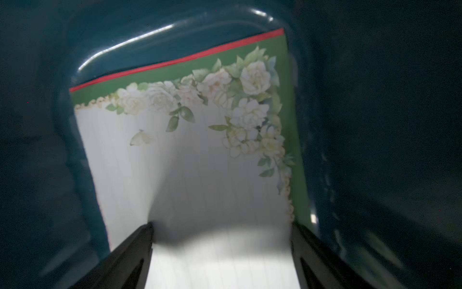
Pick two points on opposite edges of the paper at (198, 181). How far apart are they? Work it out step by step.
Real size: about 12.2 cm
Opposite edges: (99, 207), (300, 155)
Size in pixels = sqrt((300 - 99)^2 + (207 - 155)^2) = 208 px
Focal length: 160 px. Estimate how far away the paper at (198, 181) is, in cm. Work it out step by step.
Distance = focal length * real size / size in pixels = 160 * 12.2 / 208 = 9.4 cm
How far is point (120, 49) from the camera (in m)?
0.09
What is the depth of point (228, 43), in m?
0.08
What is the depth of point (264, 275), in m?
0.10
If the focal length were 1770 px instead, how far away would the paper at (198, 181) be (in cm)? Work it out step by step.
Distance = focal length * real size / size in pixels = 1770 * 12.2 / 208 = 103.8 cm
